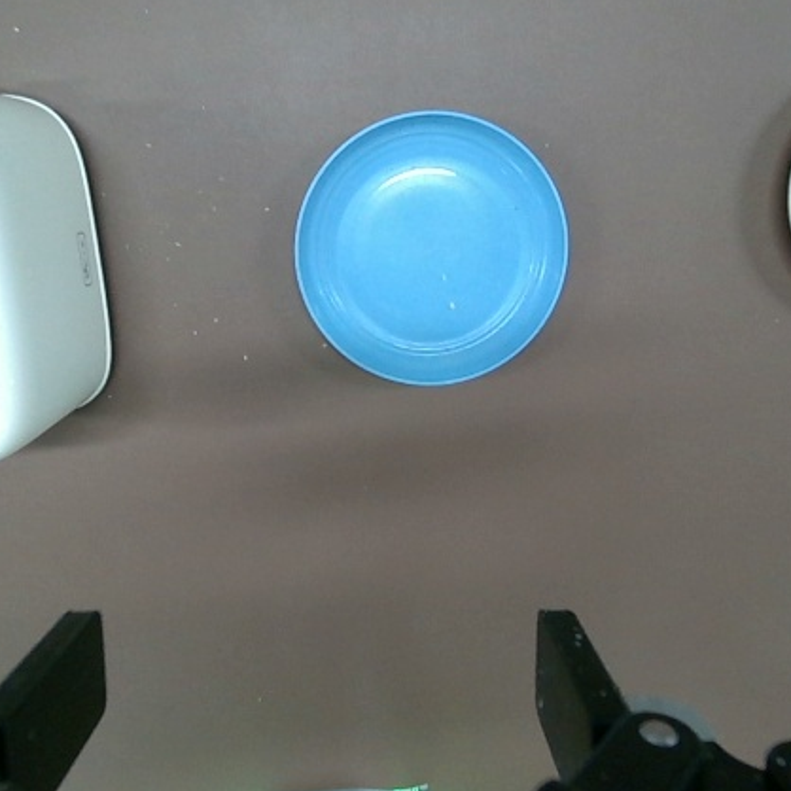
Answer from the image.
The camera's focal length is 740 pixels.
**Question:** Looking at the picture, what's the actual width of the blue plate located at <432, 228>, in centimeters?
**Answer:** I'd put it at 20 centimeters.

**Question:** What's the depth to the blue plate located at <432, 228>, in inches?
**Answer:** It's 21 inches away.

